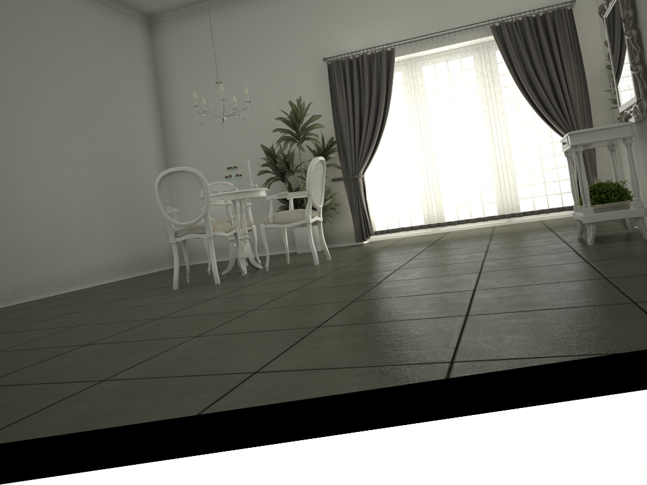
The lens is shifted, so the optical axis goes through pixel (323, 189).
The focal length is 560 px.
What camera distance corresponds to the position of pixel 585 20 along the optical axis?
22.9 ft

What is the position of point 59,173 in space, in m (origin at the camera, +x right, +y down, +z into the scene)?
(-3.17, -0.19, 6.68)

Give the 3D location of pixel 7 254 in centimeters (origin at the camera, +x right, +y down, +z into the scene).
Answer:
(-331, 67, 583)

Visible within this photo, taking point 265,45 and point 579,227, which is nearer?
point 579,227

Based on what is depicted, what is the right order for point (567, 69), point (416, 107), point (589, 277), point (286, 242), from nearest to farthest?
point (589, 277) → point (286, 242) → point (567, 69) → point (416, 107)

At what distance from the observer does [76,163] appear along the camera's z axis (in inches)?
274

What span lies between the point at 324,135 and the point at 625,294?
20.2 ft

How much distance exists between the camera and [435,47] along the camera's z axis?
7544 mm

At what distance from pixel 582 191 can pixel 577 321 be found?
7.69 ft

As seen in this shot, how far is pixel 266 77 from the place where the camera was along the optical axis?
328 inches

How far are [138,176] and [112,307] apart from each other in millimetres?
4174

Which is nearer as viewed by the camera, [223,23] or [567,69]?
[567,69]

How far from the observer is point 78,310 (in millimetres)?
4358

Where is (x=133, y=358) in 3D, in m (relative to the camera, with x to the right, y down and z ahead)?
(-0.76, 0.68, 2.25)

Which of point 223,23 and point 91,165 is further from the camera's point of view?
point 223,23

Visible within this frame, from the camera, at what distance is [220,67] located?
8.58 metres

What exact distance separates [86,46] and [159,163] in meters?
2.03

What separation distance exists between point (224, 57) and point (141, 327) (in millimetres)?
6202

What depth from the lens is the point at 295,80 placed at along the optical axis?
8.19 m

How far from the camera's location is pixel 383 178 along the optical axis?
7734 mm

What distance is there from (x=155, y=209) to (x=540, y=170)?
5.47 m

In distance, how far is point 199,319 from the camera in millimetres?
3030

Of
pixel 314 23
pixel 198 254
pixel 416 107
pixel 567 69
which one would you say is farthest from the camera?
pixel 198 254
